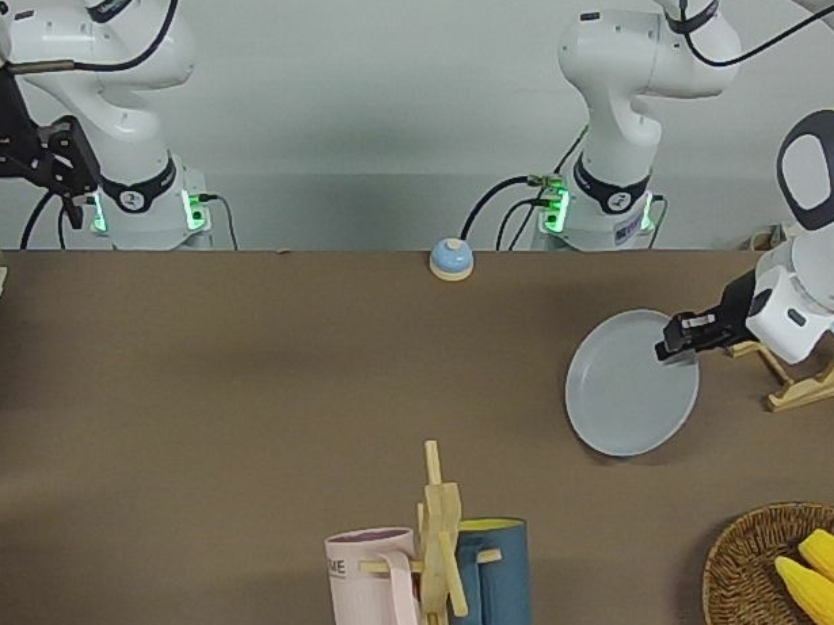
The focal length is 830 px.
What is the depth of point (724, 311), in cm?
89.0
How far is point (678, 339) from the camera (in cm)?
92.5
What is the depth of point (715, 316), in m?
0.90
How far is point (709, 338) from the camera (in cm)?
93.2
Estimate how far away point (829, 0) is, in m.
0.81
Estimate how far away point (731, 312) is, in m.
0.88
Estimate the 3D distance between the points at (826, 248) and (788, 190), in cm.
6.7
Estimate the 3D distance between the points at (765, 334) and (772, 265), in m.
0.08
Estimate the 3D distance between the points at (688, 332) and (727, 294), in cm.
5.6
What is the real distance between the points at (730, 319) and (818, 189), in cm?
16.8
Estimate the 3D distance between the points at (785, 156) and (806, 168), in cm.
2.9
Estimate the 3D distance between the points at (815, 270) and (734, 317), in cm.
10.8
